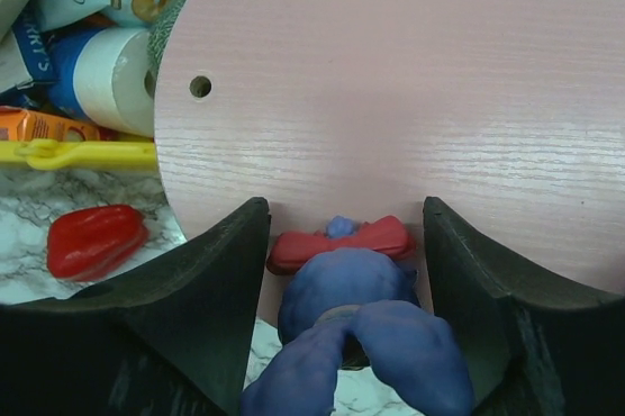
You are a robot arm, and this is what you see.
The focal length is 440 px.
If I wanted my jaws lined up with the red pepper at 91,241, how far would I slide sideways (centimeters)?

27.2 centimeters to the left

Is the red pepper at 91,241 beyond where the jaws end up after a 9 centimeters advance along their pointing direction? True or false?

true

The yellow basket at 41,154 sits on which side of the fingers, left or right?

left

